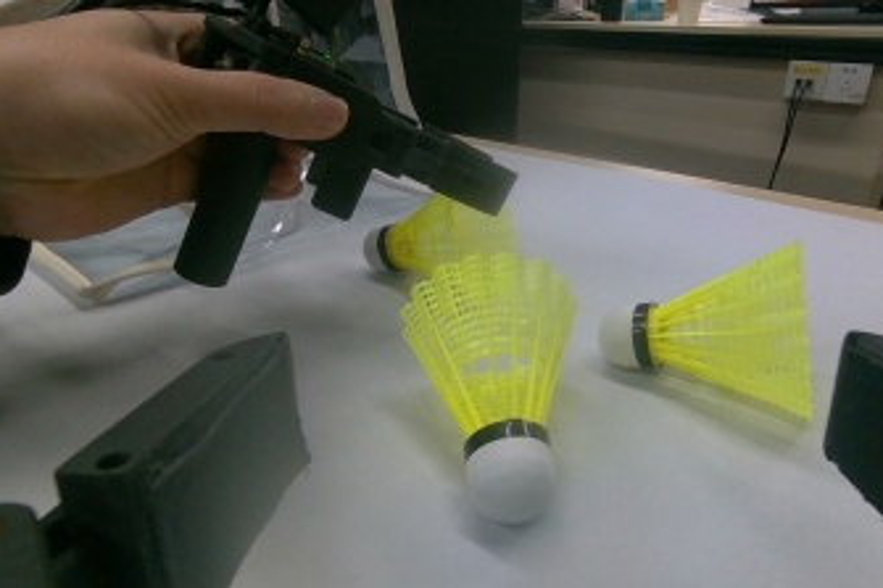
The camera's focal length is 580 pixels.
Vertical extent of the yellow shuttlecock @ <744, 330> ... 5 centimeters
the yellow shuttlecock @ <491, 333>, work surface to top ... 6 centimeters
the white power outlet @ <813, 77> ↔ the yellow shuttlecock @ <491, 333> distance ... 132 centimeters
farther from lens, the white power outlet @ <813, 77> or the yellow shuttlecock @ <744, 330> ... the white power outlet
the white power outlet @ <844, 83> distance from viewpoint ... 119 centimeters
